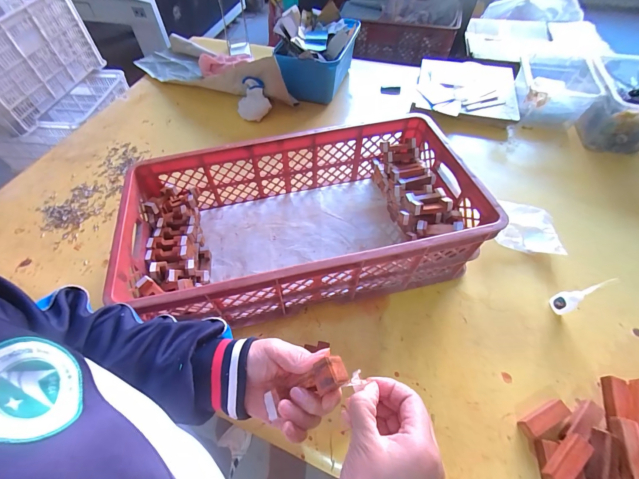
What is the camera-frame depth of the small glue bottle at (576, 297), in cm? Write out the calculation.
Edge pixels: (549, 305), (617, 279)
True span across the line of sight ≈ 12.9 cm
Span in the image = sqrt((617 - 549)^2 + (305 - 279)^2) = 73 px
Focal length ≈ 300 px
Depth = focal length * true span / span in the image = 300 * 12.9 / 73 = 53.0 cm
